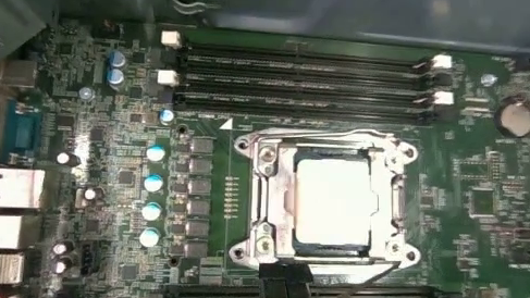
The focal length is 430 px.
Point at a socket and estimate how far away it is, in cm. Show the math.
Location: (330, 199)
Endpoints: (324, 274), (326, 130)
Span in pixels = √((326 − 324)² + (274 − 130)²) = 144 px
Physical span ≈ 7.6 cm
Depth = focal length × physical span / span in pixels = 430 × 7.6 / 144 = 22.7 cm
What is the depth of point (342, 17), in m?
0.22
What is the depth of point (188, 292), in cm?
21.1
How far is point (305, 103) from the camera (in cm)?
23.9
